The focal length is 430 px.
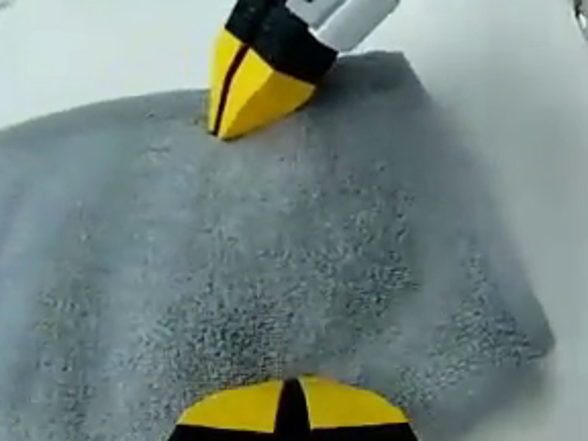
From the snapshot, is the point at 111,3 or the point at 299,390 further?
the point at 111,3

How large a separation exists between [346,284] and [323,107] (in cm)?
8.6

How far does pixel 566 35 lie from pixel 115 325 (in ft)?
1.123

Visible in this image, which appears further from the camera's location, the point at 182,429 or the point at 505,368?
the point at 505,368

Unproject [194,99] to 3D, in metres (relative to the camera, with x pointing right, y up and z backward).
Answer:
(-0.051, 0.061, -0.211)

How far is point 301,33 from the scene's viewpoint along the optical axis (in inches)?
6.02

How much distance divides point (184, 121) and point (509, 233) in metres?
0.154

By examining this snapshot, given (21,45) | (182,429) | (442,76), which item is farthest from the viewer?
(21,45)

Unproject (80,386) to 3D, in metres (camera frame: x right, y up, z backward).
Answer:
(-0.071, -0.056, -0.124)

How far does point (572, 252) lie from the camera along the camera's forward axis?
15.1 centimetres

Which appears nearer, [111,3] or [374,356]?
[374,356]

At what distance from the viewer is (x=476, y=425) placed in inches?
4.54

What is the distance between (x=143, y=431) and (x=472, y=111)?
0.206 m

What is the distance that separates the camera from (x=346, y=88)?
19.7cm

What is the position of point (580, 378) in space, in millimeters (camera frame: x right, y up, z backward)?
(99, -58, -120)

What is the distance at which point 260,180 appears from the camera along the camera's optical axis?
0.554 feet

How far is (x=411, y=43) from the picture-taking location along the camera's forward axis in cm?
25.1

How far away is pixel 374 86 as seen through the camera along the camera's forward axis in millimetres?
197

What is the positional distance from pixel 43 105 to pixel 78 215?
0.130 m

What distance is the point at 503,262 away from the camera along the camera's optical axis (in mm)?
147

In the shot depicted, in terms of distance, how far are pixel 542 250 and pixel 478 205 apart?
33 mm

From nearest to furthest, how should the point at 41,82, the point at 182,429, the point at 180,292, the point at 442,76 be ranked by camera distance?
the point at 182,429 < the point at 180,292 < the point at 442,76 < the point at 41,82

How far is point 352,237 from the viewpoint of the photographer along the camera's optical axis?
151 mm
